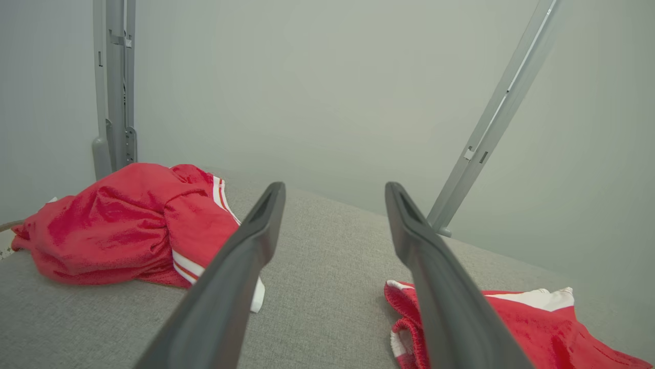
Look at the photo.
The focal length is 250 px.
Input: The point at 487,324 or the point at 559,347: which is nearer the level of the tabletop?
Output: The point at 559,347.
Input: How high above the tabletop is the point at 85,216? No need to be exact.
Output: 46 millimetres.
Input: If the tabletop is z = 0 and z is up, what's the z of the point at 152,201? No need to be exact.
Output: 65 millimetres.
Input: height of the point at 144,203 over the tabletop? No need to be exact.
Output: 63 millimetres.
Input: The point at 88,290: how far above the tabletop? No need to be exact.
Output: 0 millimetres.
